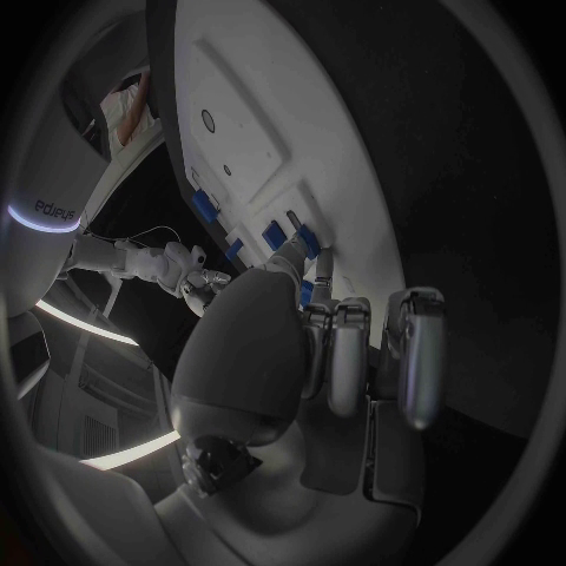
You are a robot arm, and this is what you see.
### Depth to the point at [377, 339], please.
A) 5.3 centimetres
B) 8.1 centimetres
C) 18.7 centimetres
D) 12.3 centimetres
C

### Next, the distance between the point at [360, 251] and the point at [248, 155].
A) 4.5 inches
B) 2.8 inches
A

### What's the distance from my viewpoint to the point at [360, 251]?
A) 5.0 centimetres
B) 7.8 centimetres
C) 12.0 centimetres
C

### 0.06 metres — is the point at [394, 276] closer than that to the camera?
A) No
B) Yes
A

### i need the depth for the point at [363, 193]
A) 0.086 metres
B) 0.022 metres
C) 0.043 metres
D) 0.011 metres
A

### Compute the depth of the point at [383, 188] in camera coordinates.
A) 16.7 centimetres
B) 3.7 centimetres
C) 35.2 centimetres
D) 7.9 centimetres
D

